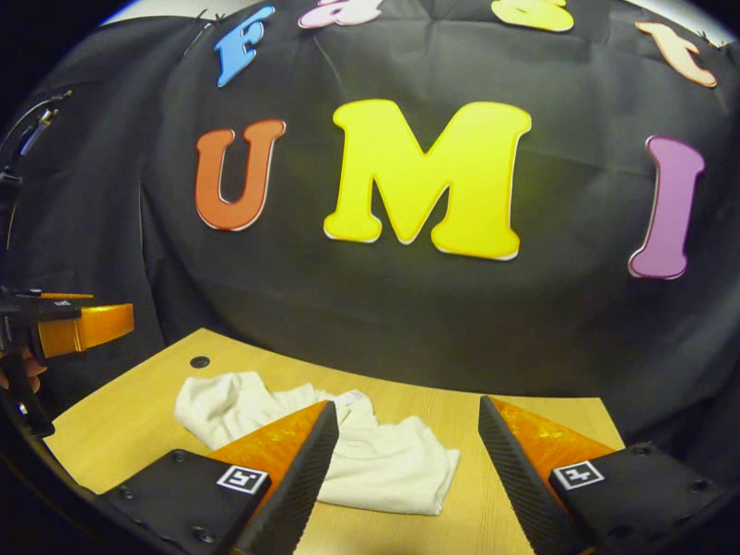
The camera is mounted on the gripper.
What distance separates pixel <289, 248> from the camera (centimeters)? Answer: The depth is 61.8 cm.
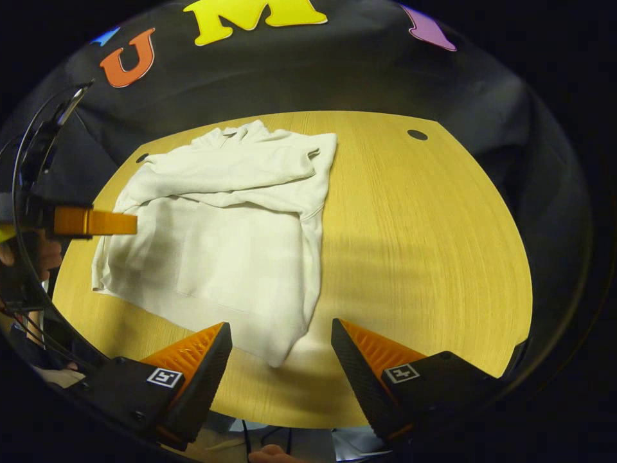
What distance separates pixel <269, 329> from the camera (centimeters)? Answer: The depth is 19.4 cm.
